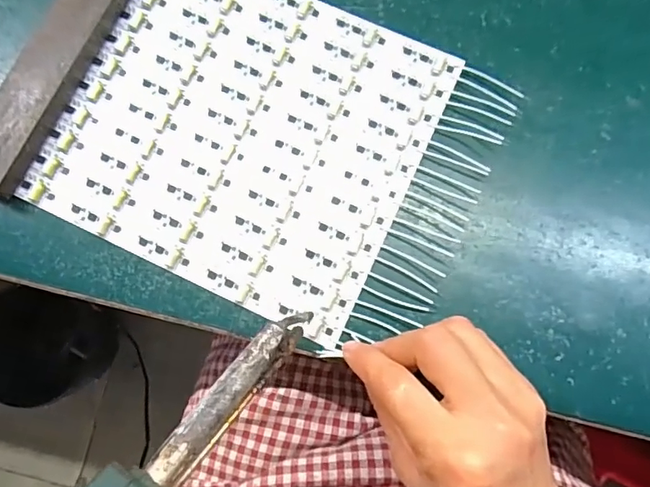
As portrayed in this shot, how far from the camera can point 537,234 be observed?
310 millimetres

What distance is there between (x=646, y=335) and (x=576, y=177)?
9.7cm

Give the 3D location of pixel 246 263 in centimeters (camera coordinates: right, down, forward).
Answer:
(-4.7, 1.2, 29.4)

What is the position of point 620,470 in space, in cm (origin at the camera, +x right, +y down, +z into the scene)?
(41.5, 32.3, 75.7)

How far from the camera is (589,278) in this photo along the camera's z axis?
30.7 cm

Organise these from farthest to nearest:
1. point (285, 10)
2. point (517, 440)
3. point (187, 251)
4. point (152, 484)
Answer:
point (285, 10) > point (187, 251) > point (517, 440) > point (152, 484)

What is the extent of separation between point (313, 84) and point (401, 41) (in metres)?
0.06

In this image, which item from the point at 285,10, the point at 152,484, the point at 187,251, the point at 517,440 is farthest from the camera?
the point at 285,10

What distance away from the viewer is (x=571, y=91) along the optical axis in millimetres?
329

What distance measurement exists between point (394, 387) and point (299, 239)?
106mm

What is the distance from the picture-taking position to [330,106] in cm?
31.5

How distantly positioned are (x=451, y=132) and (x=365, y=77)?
0.06 m

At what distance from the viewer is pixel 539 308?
30.2cm

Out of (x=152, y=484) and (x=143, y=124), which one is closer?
(x=152, y=484)

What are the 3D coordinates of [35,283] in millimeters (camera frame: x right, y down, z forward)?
(-174, 24, 286)

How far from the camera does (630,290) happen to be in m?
0.31

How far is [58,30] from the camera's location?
28.9 centimetres

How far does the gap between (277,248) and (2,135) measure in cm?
17.6

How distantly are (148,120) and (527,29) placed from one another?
0.25 meters

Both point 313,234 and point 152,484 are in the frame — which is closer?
point 152,484

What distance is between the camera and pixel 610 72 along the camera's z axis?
33.4 cm

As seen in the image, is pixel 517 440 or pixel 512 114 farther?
pixel 512 114

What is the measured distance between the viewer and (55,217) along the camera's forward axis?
0.958 feet
